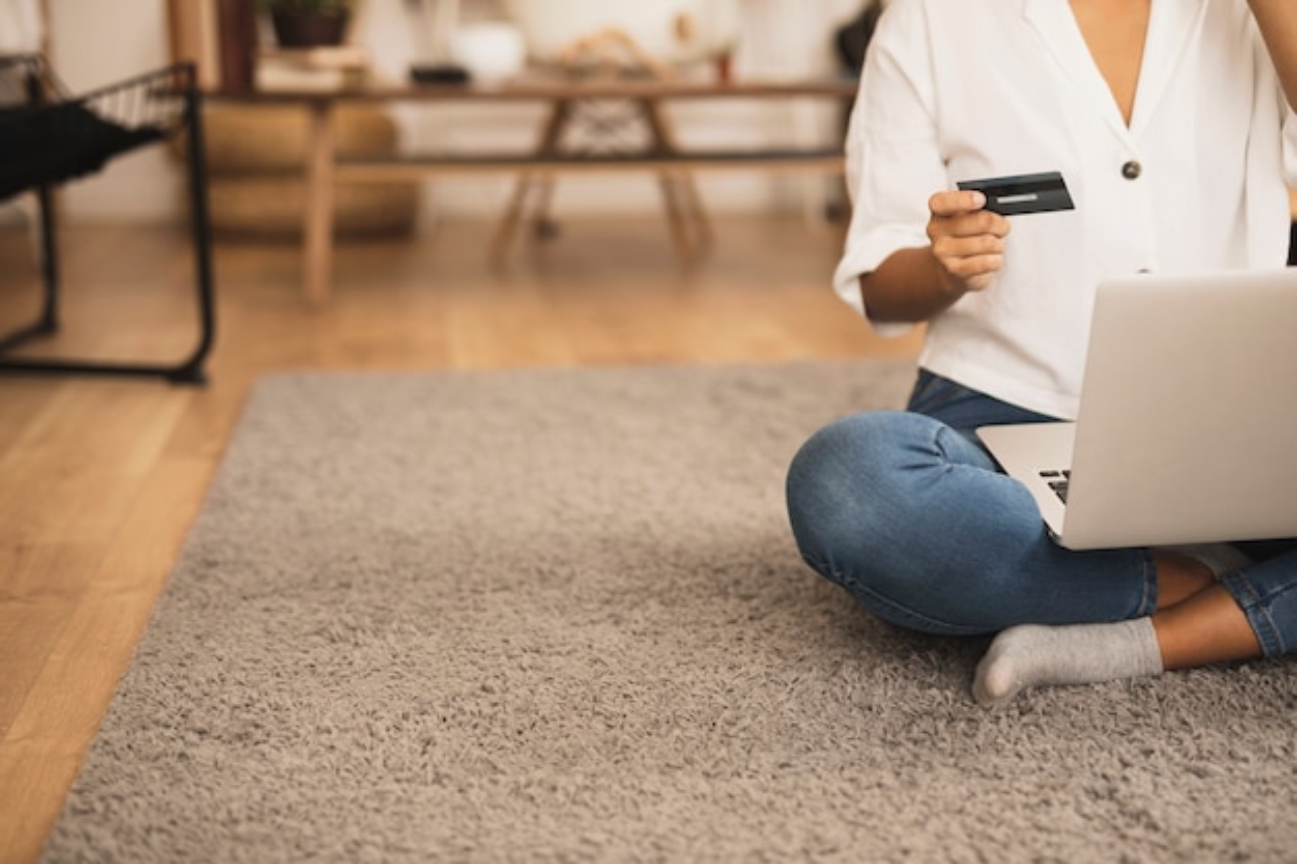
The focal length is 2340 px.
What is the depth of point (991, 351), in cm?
211.9
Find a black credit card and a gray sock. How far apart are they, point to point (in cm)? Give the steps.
Black credit card: at (1022, 193), depth ≈ 188.4 cm
Gray sock: at (1065, 657), depth ≈ 202.3 cm
Difference in the image plane ≈ 39.1 cm
Depth difference = 202.3 - 188.4 = 13.9 cm
Total distance = √(difference in the image plane² + depth difference²) = √(39.1² + 13.9²) = 41.5 cm
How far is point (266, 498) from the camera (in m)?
2.628
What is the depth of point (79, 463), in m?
2.816
